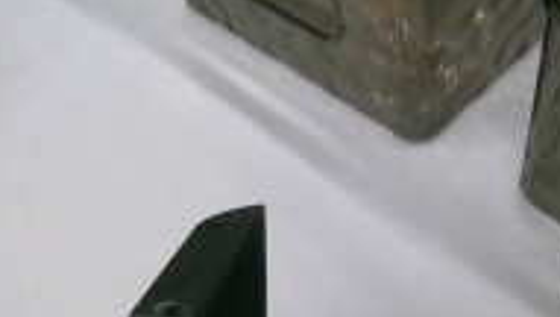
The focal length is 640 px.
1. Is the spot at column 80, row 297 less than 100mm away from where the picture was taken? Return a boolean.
False
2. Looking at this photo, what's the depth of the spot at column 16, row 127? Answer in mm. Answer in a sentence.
Looking through the camera, the spot at column 16, row 127 is about 282mm away.
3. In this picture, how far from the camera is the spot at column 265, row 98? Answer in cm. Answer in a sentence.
In this image, the depth of the spot at column 265, row 98 is roughly 26.1cm.
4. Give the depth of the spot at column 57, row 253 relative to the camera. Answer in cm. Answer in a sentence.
Relative to the camera, the spot at column 57, row 253 sits at a depth of 23.3cm.
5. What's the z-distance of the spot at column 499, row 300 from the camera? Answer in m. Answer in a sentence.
The camera sees the spot at column 499, row 300 at a depth of 0.184m.
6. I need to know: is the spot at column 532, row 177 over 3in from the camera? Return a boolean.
True
